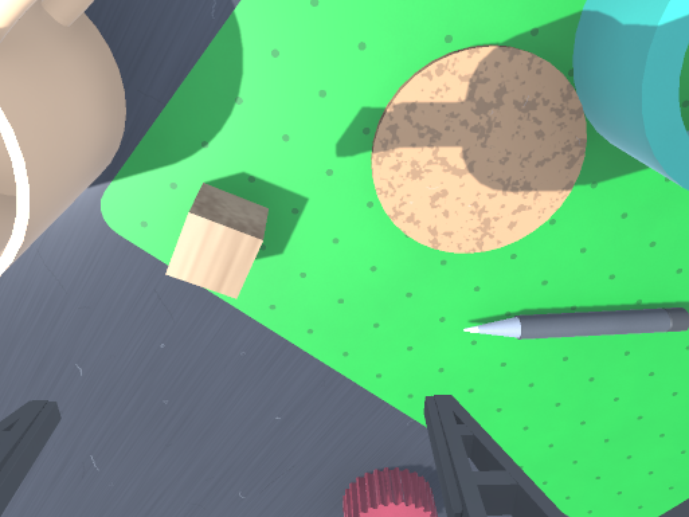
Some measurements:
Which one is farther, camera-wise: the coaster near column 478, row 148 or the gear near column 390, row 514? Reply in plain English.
The gear.
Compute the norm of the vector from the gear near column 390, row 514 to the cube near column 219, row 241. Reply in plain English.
About 0.192 m.
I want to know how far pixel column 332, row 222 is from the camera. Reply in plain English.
Estimated at 0.229 m.
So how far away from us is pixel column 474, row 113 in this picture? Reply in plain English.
Roughly 0.204 m.
